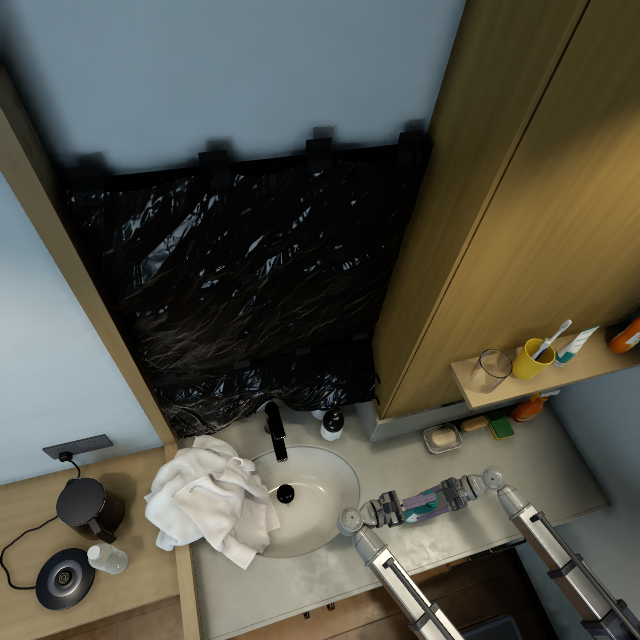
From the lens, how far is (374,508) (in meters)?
1.167

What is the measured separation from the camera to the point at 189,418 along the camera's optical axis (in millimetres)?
1349

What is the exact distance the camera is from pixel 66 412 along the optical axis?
1.195 m

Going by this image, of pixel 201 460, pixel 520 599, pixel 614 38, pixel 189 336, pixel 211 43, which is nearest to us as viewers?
pixel 614 38

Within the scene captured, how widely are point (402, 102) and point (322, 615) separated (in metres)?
2.023

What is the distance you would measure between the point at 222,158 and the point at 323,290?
0.405m

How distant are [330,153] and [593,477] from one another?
4.729ft

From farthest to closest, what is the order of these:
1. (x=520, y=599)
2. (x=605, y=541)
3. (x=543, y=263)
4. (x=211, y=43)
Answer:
(x=520, y=599) > (x=605, y=541) > (x=543, y=263) > (x=211, y=43)

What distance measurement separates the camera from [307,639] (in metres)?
1.892

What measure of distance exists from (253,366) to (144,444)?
1.802 ft

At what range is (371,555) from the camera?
109.7 centimetres

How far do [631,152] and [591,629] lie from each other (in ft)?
3.558

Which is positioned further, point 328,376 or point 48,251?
point 328,376

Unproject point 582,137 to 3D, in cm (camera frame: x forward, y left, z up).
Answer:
(64.3, -37.3, 26.0)

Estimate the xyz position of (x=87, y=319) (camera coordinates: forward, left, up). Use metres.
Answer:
(0.926, 0.476, 0.001)

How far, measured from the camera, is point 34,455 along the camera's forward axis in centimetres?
133.9

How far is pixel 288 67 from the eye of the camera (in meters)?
0.657

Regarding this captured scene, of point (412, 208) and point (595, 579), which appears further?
point (595, 579)

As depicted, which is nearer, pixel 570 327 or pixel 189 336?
pixel 189 336

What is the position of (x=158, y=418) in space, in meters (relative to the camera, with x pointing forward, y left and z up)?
(1.263, 0.451, -0.275)

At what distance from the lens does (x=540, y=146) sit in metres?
0.634

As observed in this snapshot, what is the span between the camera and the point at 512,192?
69.8cm

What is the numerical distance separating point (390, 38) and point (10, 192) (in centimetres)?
60.0
